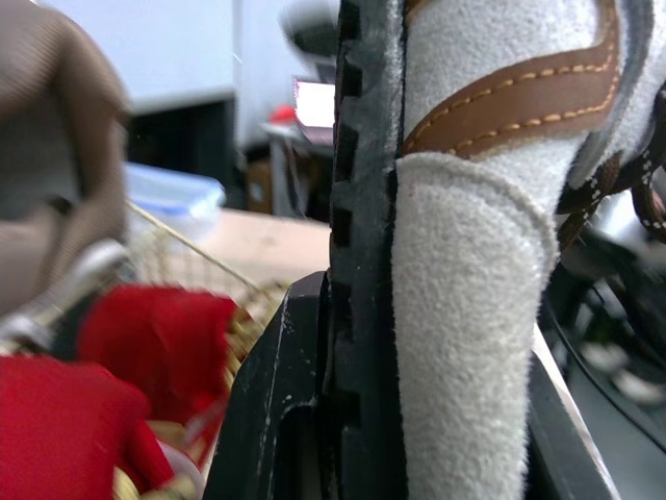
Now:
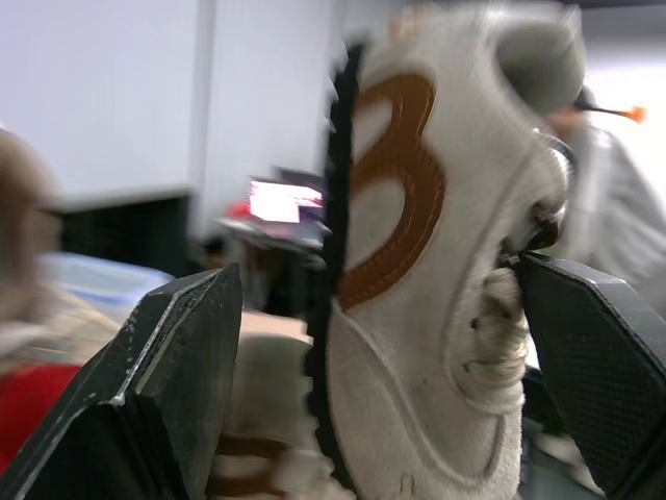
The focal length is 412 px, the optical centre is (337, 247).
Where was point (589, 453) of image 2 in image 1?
on the gripper
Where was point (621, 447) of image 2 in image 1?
on the gripper
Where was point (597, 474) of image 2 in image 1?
on the gripper
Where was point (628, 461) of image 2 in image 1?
on the gripper
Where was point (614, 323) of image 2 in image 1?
on the gripper
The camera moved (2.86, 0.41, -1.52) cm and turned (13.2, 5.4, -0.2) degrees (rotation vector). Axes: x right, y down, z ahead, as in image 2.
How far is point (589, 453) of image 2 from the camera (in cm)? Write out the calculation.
In image 1: it moves with the camera, so can't triangulate
Depth by eye ≈ 7.3 cm
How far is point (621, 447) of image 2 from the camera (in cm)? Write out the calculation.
In image 1: it moves with the camera, so can't triangulate
Depth by eye ≈ 6.5 cm
